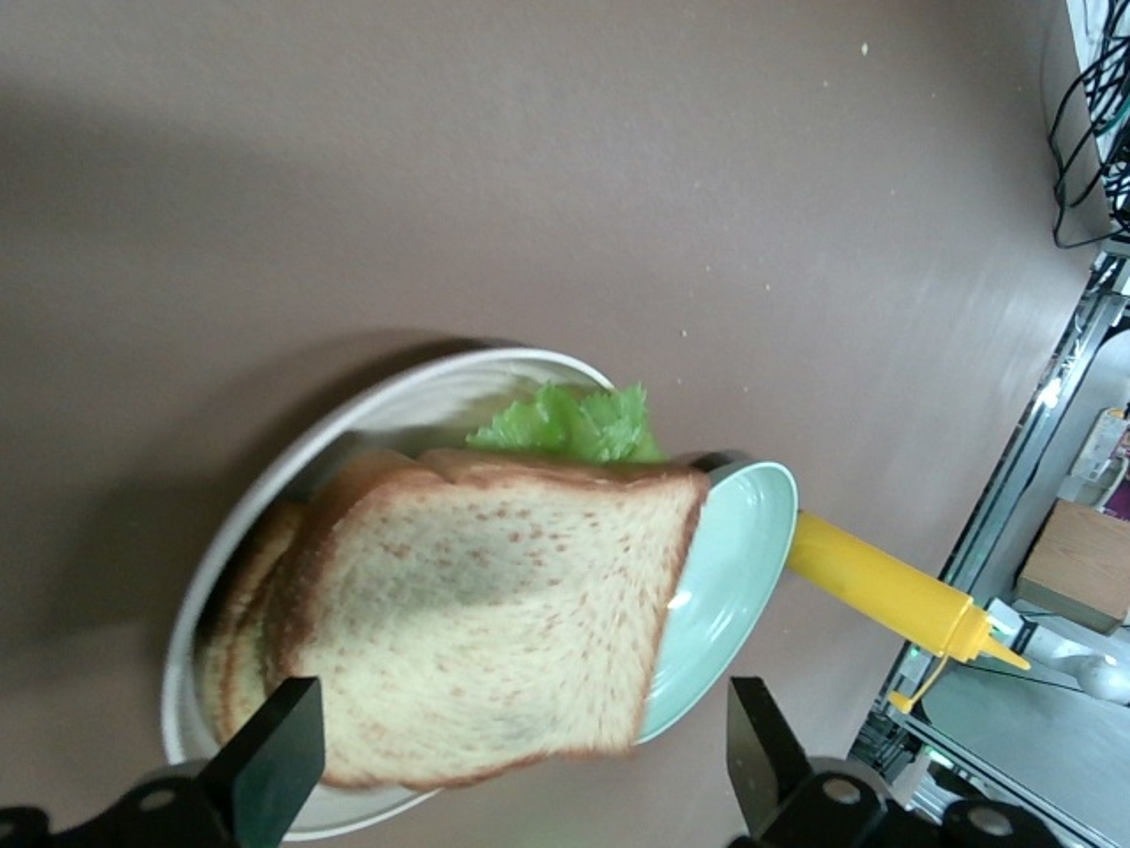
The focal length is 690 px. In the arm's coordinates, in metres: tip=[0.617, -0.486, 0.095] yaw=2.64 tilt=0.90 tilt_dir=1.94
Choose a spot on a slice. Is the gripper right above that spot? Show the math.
Slice: pixel (472, 599)
Where the gripper would land: (403, 570)
Error right in the image ≈ 0.018 m
Error up in the image ≈ -0.022 m
Image right, in the arm's axes = (cos(yaw), sin(yaw)) = (cos(2.64), sin(2.64)) = (-0.877, 0.481)
Image up, in the arm's axes = (-sin(yaw), cos(yaw)) = (-0.481, -0.877)
Move = error right × image right + error up × image up = 0.018 × (-0.877, 0.481) + (-0.022) × (-0.481, -0.877) = (-0.005, 0.028) m
New position = tip + move = (0.617, -0.486) + (-0.005, 0.028) = (0.612, -0.458) m
Length of the move = √((-0.005)² + 0.028²) = 0.028 m
Lined up (within 0.02 m)? 0.028 ≥ 0.02, so no
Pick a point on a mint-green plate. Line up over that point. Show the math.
Mint-green plate: pixel (744, 537)
Where the gripper would land: (403, 570)
Error right in the image ≈ 0.261 m
Error up in the image ≈ -0.189 m, after correcting for the viewing angle (in raw pixels, the point is above the landing spot)
Image right, in the arm's axes = (cos(yaw), sin(yaw)) = (cos(2.64), sin(2.64)) = (-0.877, 0.481)
Image up, in the arm's axes = (-sin(yaw), cos(yaw)) = (-0.481, -0.877)
Move = error right × image right + error up × image up = 0.261 × (-0.877, 0.481) + (-0.189) × (-0.481, -0.877) = (-0.138, 0.291) m
New position = tip + move = (0.617, -0.486) + (-0.138, 0.291) = (0.479, -0.195) m
Length of the move = √((-0.138)² + 0.291²) = 0.322 m
Lined up before moving (within 0.02 m)? 0.322 ≥ 0.02, so no
